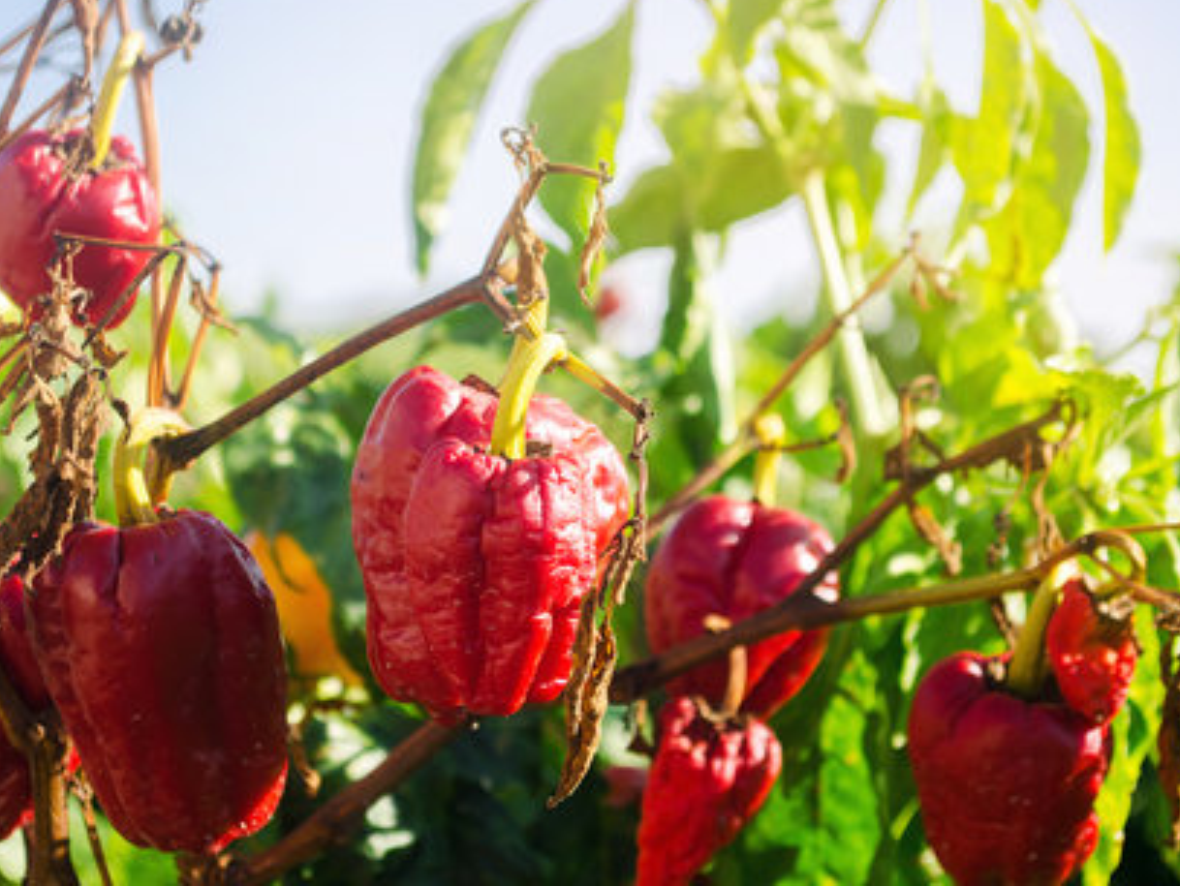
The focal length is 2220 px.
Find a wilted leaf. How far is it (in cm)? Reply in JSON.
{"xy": [582, 117], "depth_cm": 74.0}
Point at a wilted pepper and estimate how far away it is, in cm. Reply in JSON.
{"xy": [167, 672], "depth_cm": 55.7}
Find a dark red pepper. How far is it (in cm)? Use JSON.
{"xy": [478, 544], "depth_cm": 53.6}
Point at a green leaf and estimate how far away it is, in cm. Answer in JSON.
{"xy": [454, 123], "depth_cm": 76.3}
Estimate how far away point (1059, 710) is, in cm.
64.1
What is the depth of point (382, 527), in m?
0.55
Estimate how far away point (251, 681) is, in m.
0.57
